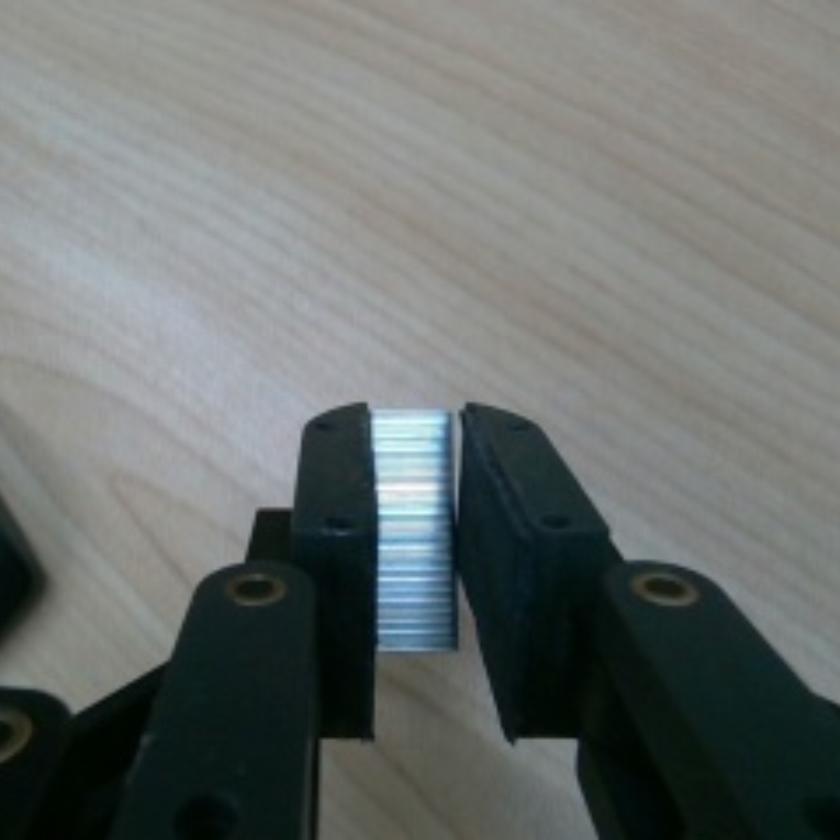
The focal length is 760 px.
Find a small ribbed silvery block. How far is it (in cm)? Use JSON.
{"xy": [411, 526], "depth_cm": 10.2}
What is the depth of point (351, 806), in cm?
12.0
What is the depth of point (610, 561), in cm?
7.4
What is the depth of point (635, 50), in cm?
17.5
